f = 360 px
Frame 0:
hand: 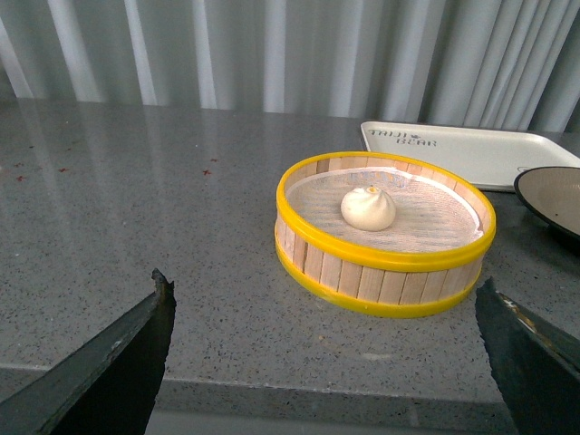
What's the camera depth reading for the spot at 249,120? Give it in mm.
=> roughly 779 millimeters
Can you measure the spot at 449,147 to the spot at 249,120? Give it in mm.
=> roughly 409 millimeters
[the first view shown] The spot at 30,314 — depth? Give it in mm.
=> roughly 300 millimeters
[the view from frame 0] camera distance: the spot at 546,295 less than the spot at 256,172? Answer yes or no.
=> yes
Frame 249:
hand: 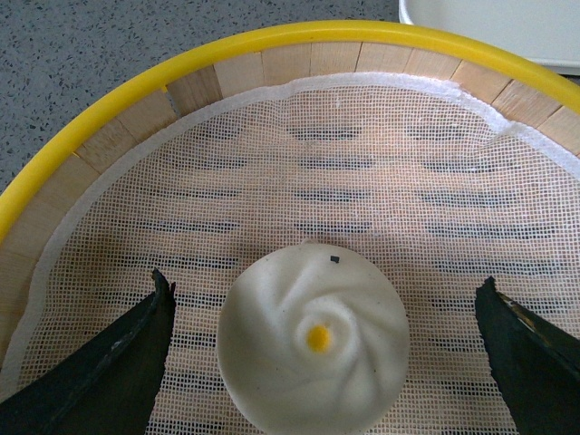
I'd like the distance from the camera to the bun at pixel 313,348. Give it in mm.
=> roughly 88 millimeters
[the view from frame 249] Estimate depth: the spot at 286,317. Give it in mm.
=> roughly 91 millimeters
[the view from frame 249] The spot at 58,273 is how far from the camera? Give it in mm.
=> roughly 114 millimeters
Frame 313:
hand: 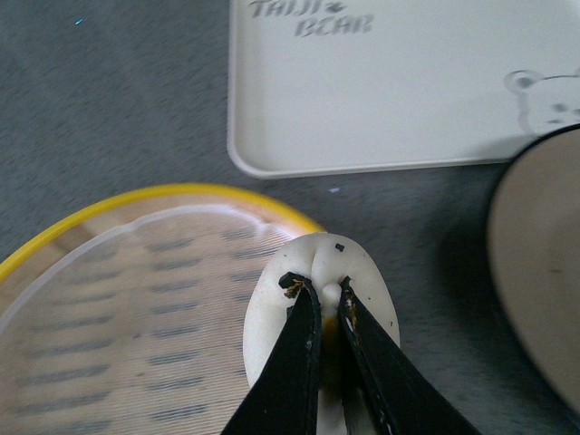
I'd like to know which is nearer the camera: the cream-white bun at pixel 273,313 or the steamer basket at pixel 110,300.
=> the cream-white bun
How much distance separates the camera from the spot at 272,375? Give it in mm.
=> roughly 67 millimeters
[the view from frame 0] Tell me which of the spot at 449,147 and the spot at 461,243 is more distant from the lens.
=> the spot at 449,147
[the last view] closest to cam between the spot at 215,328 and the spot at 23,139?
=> the spot at 215,328
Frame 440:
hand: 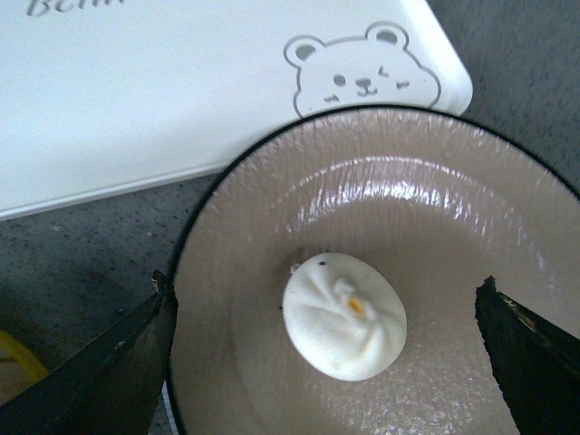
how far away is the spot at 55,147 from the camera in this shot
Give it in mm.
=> roughly 231 millimeters
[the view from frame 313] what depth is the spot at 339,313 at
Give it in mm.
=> roughly 84 millimeters
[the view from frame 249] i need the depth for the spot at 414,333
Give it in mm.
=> roughly 121 millimeters
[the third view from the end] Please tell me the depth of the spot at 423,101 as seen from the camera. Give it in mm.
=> roughly 135 millimeters
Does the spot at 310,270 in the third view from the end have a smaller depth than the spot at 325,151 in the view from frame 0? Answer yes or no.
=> yes
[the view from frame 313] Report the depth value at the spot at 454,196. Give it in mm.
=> roughly 268 millimeters
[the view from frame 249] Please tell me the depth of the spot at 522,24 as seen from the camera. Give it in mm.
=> roughly 203 millimeters
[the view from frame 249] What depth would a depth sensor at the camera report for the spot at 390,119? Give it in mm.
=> roughly 139 millimeters
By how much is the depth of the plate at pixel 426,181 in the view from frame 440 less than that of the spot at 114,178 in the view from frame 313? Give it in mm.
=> 82 millimeters
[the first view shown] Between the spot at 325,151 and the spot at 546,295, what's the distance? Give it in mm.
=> roughly 398 millimeters
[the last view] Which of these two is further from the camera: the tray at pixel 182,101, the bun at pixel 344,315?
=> the tray
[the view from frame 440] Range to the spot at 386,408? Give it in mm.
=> roughly 163 millimeters
